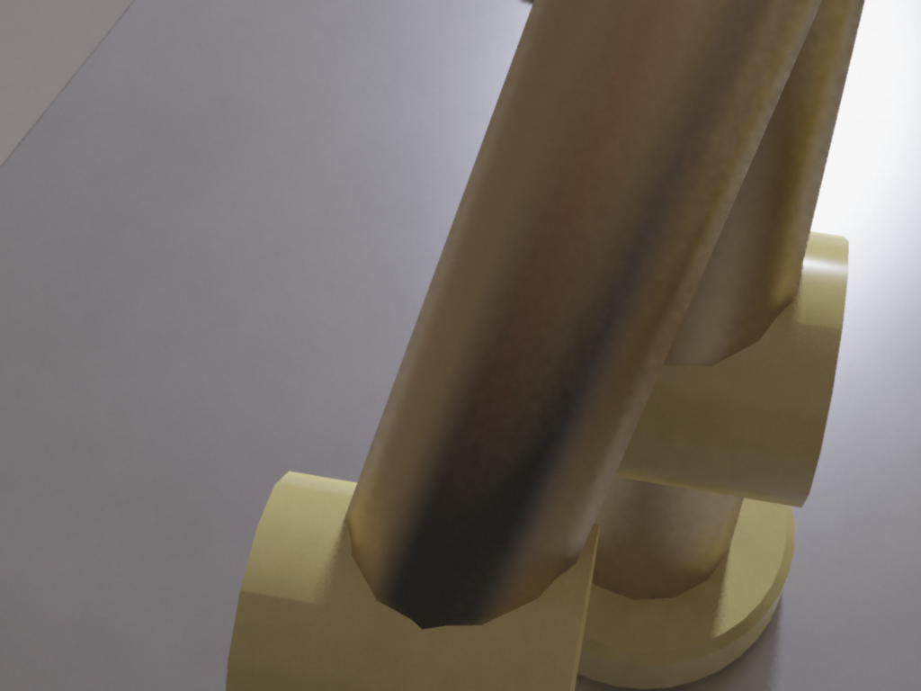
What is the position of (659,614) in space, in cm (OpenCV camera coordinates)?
(7.8, 10.5, 74.7)

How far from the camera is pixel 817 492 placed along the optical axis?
81.1 centimetres

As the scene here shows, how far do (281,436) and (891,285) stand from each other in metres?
0.282

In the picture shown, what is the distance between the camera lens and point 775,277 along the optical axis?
0.580 m

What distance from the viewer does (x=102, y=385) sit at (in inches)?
33.06

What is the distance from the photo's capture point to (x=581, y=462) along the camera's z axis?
0.535 meters

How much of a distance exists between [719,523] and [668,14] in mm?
279

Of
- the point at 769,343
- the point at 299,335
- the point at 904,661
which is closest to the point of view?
the point at 769,343

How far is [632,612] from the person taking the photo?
747mm

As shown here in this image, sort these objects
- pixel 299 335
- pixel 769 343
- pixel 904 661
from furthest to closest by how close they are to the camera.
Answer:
pixel 299 335 → pixel 904 661 → pixel 769 343

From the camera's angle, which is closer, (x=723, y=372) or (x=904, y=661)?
(x=723, y=372)

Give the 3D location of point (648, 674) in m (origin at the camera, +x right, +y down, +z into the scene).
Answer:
(0.074, 0.129, 0.749)

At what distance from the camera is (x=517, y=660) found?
0.552 meters

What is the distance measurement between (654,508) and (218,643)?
20.7 cm

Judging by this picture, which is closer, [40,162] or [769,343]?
[769,343]

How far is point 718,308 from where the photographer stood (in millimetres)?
580

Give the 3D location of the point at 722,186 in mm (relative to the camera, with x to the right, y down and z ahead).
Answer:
(69, -42, 504)

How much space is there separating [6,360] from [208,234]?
10.8cm

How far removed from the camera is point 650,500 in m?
0.671

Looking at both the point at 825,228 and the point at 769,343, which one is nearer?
the point at 769,343

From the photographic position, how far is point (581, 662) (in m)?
0.756

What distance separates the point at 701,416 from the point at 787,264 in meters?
0.058

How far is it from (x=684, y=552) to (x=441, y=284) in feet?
0.724
